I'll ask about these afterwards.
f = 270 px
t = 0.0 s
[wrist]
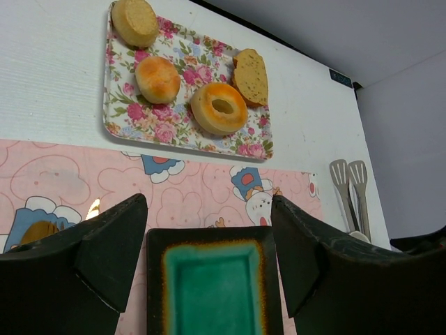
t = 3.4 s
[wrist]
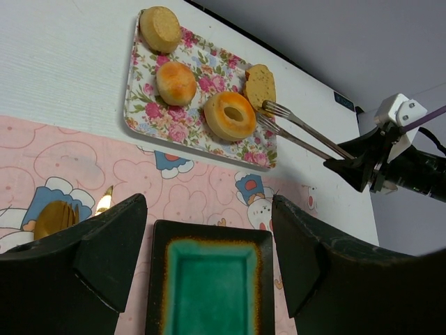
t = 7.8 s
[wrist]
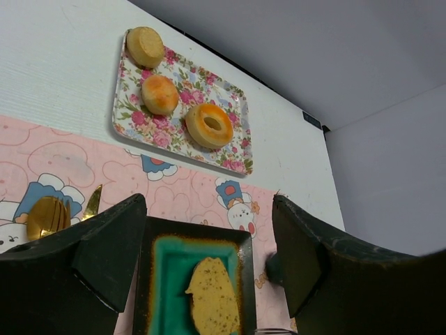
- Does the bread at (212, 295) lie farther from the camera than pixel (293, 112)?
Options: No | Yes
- No
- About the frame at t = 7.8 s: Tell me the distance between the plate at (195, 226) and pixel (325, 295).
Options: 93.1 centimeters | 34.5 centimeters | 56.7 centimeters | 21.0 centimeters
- 34.5 centimeters
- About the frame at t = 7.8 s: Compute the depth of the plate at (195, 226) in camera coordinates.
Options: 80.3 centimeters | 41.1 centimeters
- 41.1 centimeters
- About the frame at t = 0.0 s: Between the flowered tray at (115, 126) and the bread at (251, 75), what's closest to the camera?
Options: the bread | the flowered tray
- the flowered tray
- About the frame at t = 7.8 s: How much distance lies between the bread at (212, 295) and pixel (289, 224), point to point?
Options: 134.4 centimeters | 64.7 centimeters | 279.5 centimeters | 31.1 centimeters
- 31.1 centimeters
